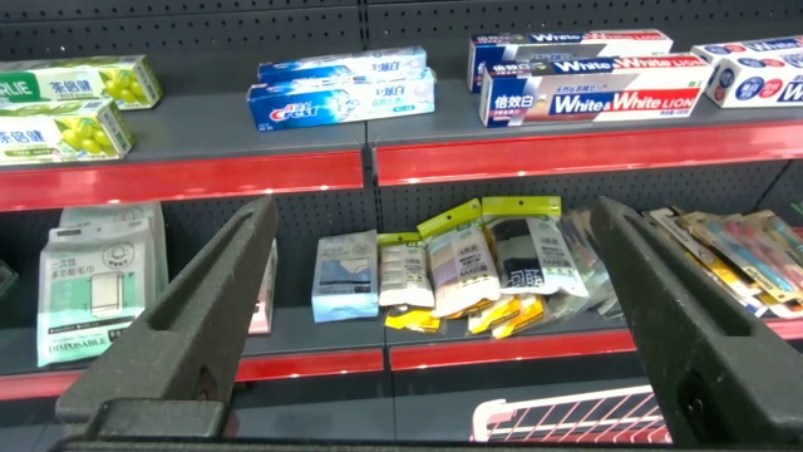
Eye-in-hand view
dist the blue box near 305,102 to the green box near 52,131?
0.236 m.
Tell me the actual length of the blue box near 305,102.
0.193 m.
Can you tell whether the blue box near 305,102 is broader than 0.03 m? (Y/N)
Y.
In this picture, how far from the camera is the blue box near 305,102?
0.437 m.
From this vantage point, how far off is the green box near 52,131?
0.392 m.
